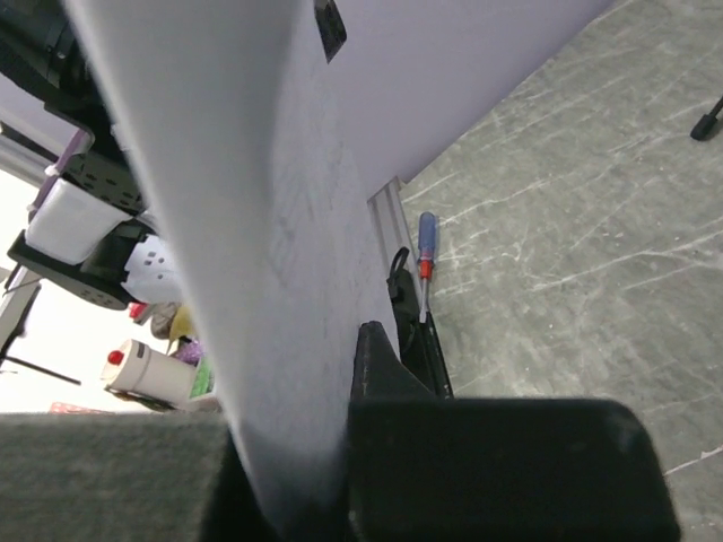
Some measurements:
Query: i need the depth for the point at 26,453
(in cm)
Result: 3.3 centimeters
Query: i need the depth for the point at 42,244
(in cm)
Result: 46.4 centimeters
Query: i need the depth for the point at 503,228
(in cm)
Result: 54.5 centimeters
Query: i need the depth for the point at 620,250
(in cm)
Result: 42.3 centimeters
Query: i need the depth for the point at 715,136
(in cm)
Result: 40.8 centimeters
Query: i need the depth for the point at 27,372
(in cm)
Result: 253.5 centimeters
